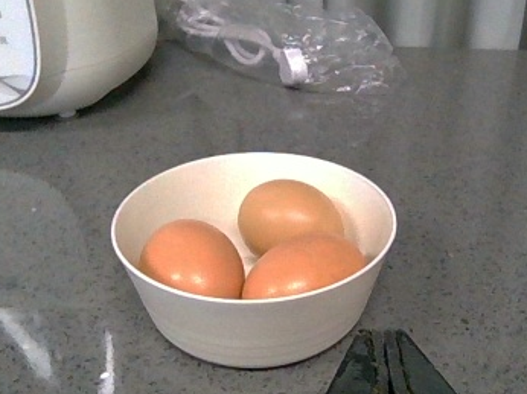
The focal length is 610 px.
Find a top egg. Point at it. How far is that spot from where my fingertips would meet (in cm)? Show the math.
Where the fingertips would meet: pixel (366, 347), depth ≈ 10.0 cm
Top egg: pixel (281, 210), depth ≈ 27.2 cm
Forward = object depth − fingertip depth = 27.2 − 10.0 = 17.2 cm
Right of the fingertips ≈ -2.5 cm
Down from the fingertips ≈ -2.3 cm
Distance = √(forward² + right² + down²) = √(17.2² + (-2.5)² + (-2.3)²) = 17.5 cm
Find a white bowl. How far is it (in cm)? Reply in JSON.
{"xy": [250, 333], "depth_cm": 21.8}
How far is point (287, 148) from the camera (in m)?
0.427
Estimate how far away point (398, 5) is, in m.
0.664
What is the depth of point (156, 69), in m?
0.573
